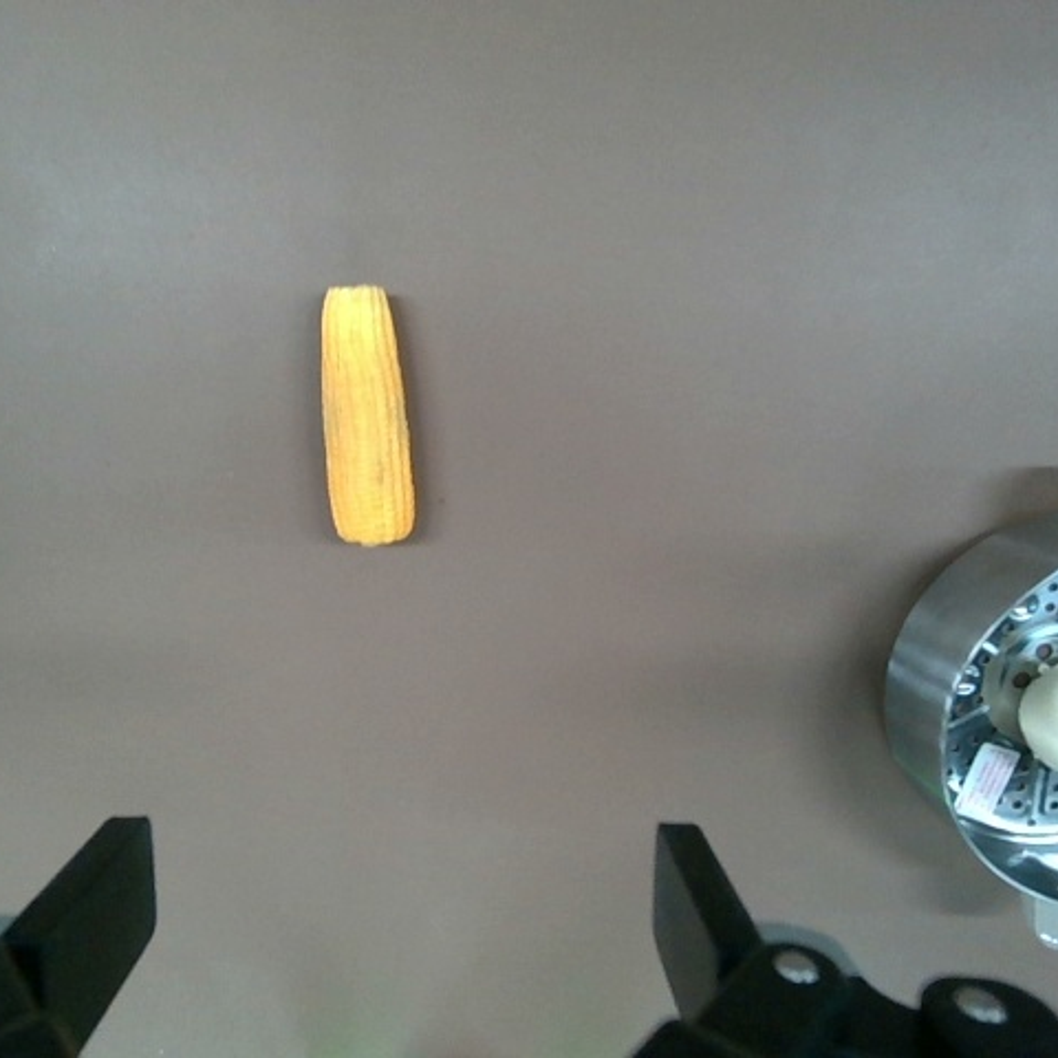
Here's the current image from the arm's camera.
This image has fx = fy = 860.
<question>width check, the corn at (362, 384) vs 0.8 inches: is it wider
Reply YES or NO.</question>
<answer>YES.</answer>
